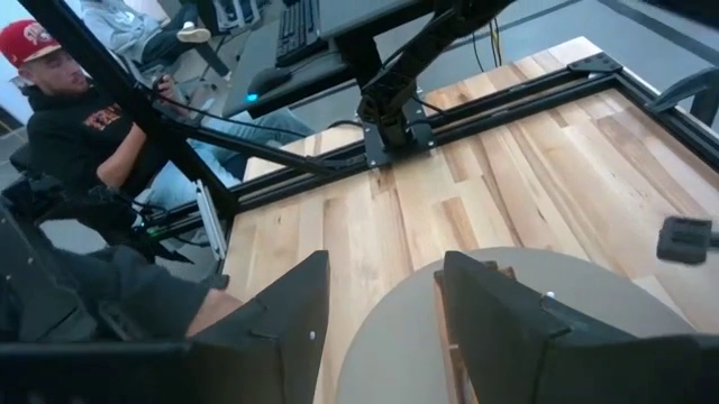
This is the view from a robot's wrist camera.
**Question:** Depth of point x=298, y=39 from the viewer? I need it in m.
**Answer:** 1.016 m

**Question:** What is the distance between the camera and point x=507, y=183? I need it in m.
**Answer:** 0.542 m

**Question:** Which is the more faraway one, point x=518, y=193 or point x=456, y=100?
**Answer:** point x=456, y=100

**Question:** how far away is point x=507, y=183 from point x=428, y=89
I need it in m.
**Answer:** 1.831 m

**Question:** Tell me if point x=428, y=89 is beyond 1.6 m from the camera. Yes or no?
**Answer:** yes

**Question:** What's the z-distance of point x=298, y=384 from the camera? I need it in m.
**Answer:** 0.070 m

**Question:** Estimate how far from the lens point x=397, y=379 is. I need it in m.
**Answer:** 0.413 m

